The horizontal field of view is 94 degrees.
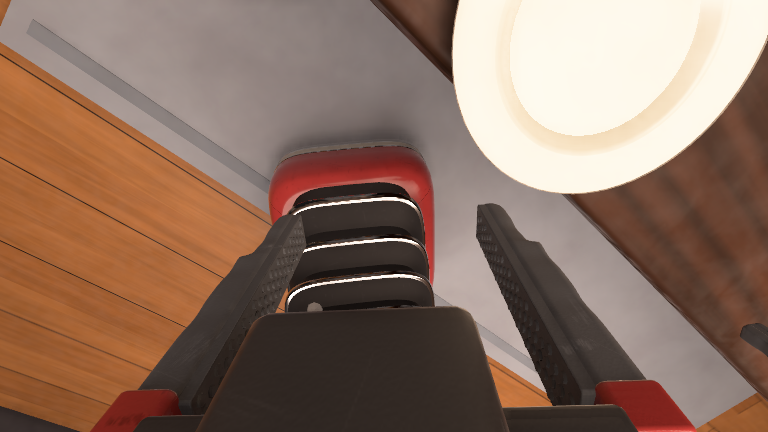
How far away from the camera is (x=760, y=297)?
45.3cm

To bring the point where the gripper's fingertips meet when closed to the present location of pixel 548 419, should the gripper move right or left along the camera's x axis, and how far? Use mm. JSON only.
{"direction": "right", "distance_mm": 23}

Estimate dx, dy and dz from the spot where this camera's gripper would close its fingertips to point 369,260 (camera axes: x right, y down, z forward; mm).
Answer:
(-36, 98, 653)

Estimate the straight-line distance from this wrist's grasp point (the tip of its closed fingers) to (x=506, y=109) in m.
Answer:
0.19

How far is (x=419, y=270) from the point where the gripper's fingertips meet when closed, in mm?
696

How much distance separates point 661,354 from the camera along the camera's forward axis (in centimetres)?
166.4

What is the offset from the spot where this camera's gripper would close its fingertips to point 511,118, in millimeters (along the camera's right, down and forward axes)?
(105, -87, 133)

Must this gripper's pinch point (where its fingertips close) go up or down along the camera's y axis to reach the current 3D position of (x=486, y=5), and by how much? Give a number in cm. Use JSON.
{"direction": "up", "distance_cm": 15.8}

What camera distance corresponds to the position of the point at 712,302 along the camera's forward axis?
1.471ft

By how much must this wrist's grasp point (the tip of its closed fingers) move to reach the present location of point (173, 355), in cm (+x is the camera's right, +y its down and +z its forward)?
(-5.4, 3.0, -8.0)

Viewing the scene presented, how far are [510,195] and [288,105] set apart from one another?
767 millimetres

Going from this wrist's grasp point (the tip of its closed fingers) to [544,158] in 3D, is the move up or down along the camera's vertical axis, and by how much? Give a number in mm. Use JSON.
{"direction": "up", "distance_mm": 56}

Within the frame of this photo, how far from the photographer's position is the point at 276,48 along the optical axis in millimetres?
947

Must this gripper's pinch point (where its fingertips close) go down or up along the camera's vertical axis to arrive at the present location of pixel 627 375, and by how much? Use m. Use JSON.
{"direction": "down", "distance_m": 0.029}

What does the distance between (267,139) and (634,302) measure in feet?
5.16

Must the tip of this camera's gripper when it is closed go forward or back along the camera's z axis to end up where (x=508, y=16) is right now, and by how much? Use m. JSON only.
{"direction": "forward", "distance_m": 0.102}

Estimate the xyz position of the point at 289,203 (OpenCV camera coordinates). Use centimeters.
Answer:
(-23.6, -3.1, 89.2)

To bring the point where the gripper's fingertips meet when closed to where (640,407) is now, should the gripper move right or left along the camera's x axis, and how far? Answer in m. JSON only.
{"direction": "right", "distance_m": 0.045}

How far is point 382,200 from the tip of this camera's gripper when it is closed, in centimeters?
70.0

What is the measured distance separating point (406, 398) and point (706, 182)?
47.1cm
